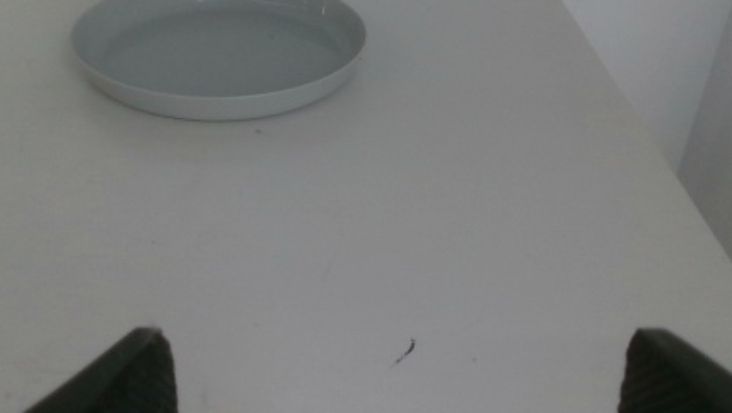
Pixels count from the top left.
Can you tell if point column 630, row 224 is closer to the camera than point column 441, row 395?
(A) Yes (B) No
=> B
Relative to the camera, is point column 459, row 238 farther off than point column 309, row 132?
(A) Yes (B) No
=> B
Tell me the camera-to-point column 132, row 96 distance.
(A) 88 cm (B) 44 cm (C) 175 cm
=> B
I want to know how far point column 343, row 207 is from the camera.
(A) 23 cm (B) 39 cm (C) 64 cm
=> B
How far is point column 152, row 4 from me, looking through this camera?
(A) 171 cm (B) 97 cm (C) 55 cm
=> C
